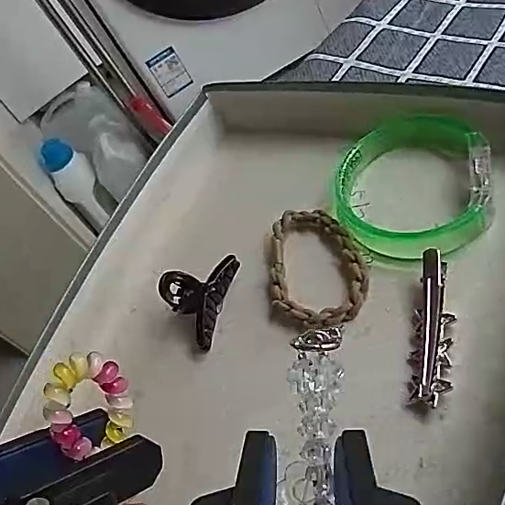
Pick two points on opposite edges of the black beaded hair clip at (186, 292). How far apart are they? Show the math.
Physical size: about 3.0 cm
Edges: (158, 282), (222, 305)
Apparent size = sqrt((222 - 158)^2 + (305 - 282)^2) = 68 px
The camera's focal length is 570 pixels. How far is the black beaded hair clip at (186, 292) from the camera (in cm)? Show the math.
Depth = focal length * physical size / apparent size = 570 * 3.0 / 68 = 25.1 cm
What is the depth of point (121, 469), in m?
0.16
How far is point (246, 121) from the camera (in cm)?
31.2
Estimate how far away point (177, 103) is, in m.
1.16
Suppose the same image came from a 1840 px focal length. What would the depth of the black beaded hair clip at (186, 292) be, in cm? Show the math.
Depth = focal length * physical size / apparent size = 1840 * 3.0 / 68 = 81.2 cm
